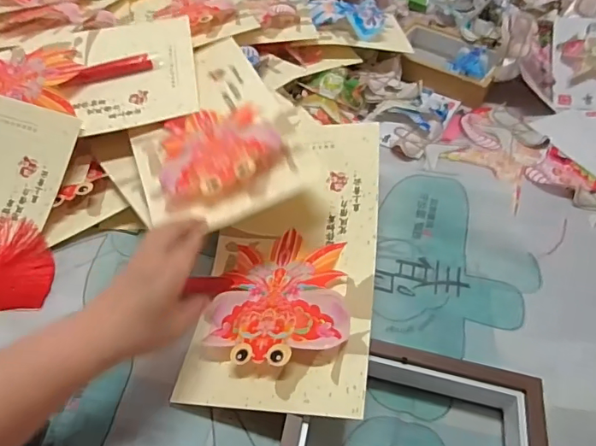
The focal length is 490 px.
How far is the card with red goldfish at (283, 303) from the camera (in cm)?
49.0
